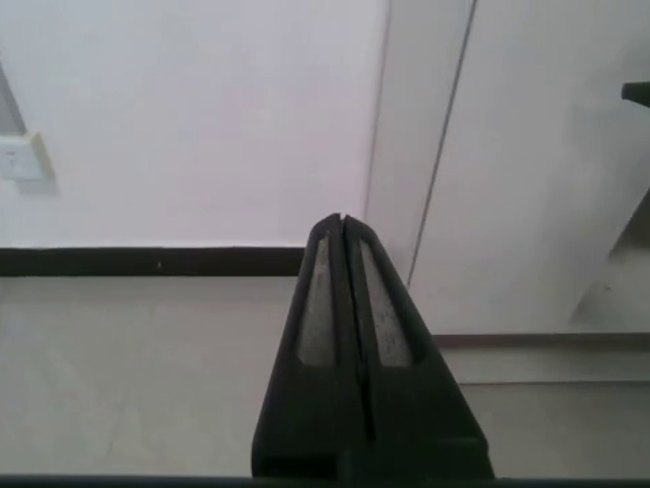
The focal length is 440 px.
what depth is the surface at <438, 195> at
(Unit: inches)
Looks like 14.3 inches.
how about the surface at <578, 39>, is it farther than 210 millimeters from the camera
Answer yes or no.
Yes
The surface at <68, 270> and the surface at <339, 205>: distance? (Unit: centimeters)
I'd say 39.4 centimeters.
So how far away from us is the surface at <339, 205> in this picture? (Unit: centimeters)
59.8 centimeters.
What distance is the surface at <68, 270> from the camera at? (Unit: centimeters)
I'd estimate 60.6 centimeters.
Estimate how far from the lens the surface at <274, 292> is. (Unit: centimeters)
Roughly 63.3 centimeters.
